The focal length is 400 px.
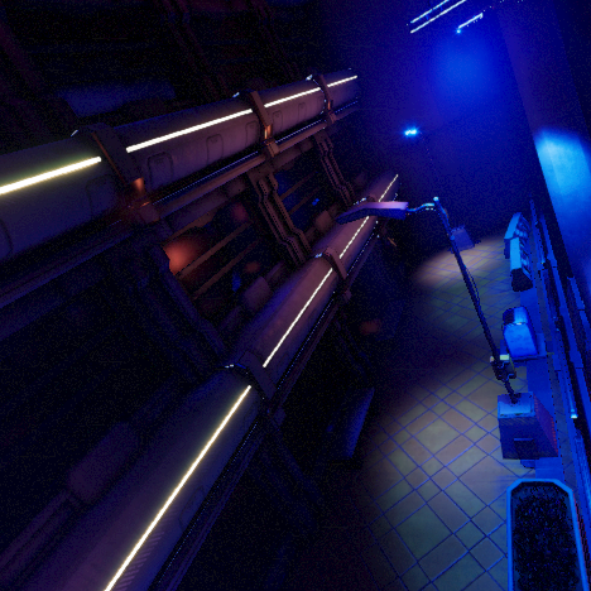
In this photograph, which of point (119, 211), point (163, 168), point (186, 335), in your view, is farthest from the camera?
point (186, 335)

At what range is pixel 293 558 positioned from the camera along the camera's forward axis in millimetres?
9113

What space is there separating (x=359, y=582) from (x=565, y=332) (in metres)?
7.91

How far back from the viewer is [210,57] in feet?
37.6

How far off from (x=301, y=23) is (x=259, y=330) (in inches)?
589

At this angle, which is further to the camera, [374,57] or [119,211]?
[374,57]

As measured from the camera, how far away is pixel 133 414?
274 inches

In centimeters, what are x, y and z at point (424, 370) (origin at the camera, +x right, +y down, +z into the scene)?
(404, 234, 1253)

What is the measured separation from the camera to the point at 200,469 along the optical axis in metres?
6.47

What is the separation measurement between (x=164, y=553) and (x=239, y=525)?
2993 mm

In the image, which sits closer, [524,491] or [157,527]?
[157,527]

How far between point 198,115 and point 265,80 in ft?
19.8

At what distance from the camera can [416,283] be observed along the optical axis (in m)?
18.1

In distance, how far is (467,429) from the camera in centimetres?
980

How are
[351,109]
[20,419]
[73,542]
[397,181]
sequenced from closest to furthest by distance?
[73,542] → [20,419] → [351,109] → [397,181]

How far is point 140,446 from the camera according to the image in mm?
6735

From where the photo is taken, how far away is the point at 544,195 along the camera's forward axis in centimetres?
1881

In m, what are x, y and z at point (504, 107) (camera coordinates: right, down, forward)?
(9.40, -8.44, 17.94)

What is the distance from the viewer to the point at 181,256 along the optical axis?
888cm

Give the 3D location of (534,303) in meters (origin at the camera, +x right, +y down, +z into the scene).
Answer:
(7.60, 0.25, 12.68)

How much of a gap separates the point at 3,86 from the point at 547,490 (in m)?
11.1

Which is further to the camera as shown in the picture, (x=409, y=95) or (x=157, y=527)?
(x=409, y=95)

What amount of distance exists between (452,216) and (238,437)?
15.2 meters
